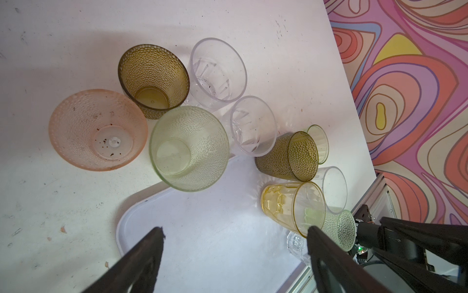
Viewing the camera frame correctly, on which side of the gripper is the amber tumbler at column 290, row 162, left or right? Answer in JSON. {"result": "right"}
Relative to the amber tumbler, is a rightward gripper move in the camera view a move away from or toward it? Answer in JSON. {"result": "toward"}
